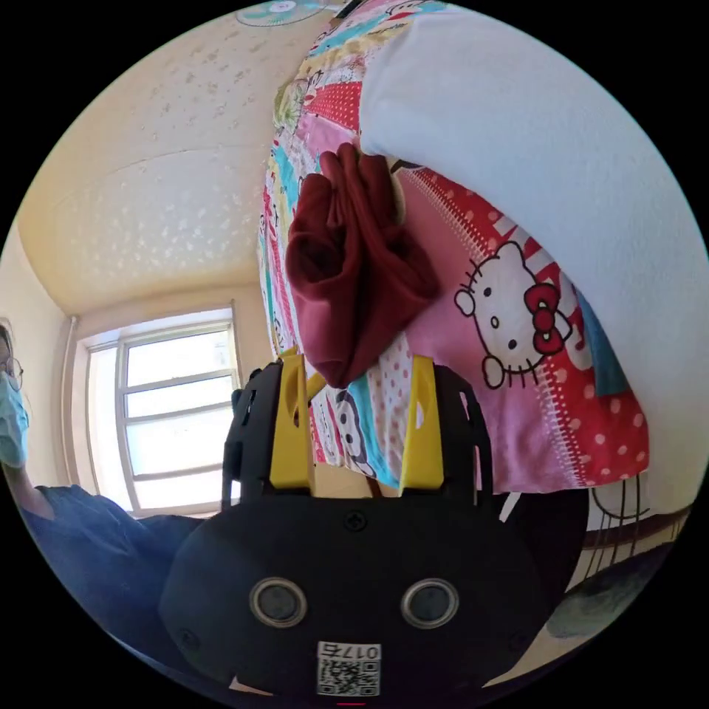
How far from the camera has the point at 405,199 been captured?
15.6 cm

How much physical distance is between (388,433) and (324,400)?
0.718 ft

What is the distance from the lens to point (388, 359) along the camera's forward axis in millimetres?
218

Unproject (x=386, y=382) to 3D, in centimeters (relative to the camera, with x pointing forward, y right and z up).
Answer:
(22.6, 3.6, -2.2)

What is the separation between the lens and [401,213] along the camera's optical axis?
0.164 metres

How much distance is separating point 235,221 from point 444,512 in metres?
1.662

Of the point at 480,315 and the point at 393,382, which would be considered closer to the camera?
the point at 480,315

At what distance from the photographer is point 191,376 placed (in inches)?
58.99

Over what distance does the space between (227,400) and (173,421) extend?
1.777ft

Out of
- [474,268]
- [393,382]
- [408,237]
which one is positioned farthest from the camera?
[393,382]

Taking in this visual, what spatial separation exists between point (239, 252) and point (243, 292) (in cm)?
43.2

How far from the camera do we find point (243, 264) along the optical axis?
1.526 metres

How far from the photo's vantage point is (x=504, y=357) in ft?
0.345

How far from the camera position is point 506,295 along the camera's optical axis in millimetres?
98

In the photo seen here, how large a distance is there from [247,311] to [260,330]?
23.0cm

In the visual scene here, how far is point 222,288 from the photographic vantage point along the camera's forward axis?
166.1cm

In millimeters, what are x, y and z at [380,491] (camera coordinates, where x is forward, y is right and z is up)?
(1736, 249, -1221)

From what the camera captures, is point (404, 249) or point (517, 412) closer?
point (517, 412)

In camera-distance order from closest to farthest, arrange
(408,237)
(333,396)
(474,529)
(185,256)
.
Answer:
1. (474,529)
2. (408,237)
3. (333,396)
4. (185,256)

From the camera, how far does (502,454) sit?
0.362 ft

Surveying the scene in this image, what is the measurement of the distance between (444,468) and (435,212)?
0.566 ft

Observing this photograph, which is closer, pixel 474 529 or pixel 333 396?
pixel 474 529

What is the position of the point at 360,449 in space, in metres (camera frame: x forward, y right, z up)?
(0.308, 0.009, -0.136)
